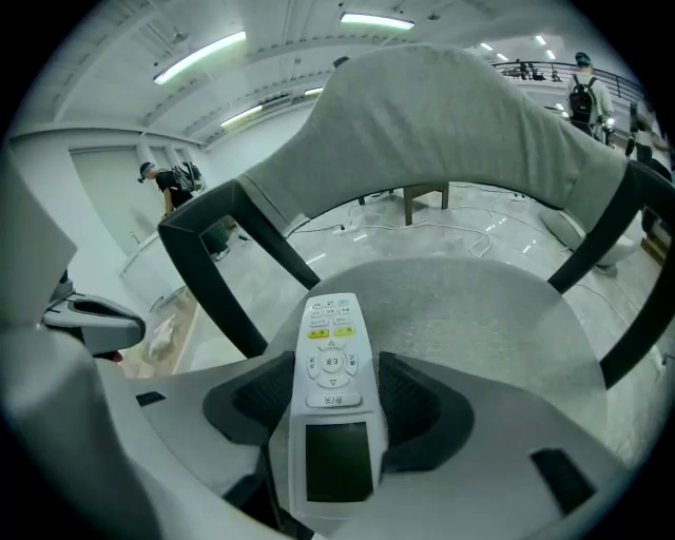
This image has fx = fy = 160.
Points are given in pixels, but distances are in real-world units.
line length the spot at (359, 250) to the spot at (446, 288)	90.0 cm
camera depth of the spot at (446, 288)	18.6 cm
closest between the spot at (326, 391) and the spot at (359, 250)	the spot at (326, 391)
